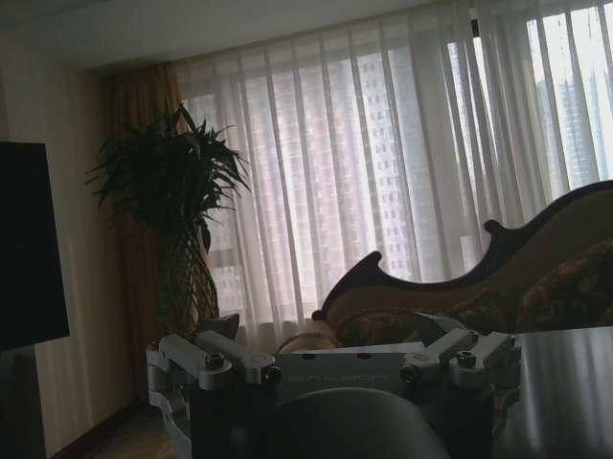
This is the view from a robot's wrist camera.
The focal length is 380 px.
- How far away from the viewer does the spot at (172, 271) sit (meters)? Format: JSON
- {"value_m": 1.79}
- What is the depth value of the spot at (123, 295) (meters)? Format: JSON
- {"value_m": 2.49}
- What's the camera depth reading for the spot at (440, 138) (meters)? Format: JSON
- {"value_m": 2.30}
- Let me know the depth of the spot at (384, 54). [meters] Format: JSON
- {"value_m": 2.36}
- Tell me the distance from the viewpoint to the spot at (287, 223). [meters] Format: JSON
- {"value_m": 2.46}
